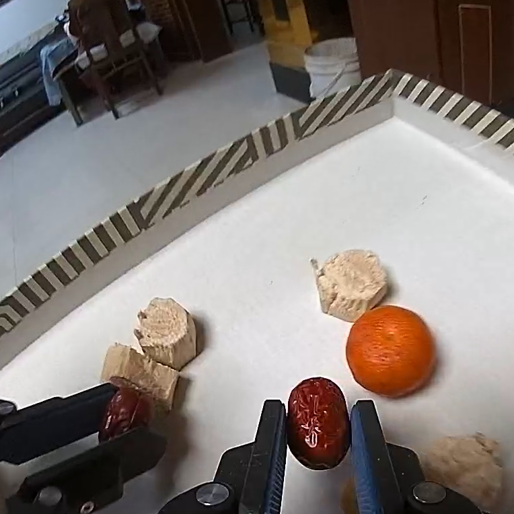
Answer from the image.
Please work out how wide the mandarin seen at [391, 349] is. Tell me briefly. 0.032m, roughly.
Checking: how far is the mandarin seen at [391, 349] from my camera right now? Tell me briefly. The camera is 0.137m from the mandarin seen at [391, 349].
